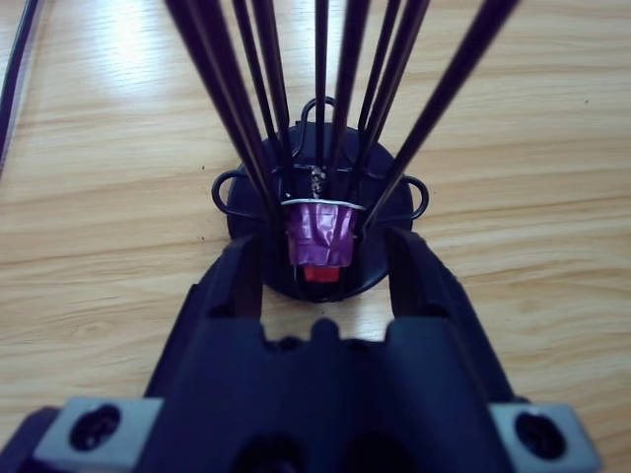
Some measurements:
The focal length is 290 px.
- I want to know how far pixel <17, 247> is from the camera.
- 168 millimetres
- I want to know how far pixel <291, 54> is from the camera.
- 200 millimetres
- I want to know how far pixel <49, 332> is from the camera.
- 161 millimetres
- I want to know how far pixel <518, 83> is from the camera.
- 203 millimetres
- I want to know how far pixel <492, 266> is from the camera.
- 178 millimetres
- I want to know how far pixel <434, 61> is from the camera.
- 203 millimetres
